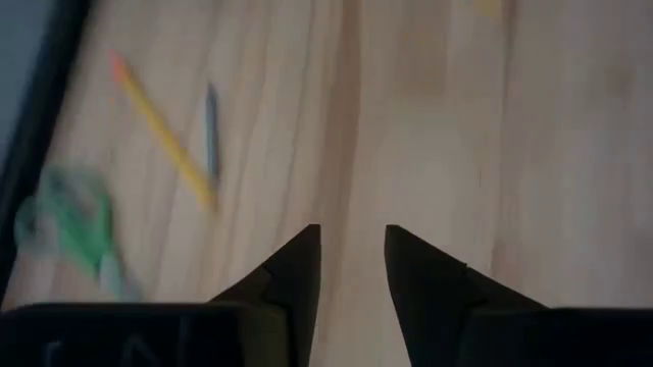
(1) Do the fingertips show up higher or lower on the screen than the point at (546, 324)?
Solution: higher
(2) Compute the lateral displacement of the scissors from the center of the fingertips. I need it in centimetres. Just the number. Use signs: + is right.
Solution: -22.9
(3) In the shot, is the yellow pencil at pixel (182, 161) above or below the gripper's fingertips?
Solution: above
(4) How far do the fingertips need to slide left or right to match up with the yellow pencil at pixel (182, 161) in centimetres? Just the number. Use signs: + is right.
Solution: -13.4
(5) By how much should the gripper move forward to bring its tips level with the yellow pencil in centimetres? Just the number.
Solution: 17.0
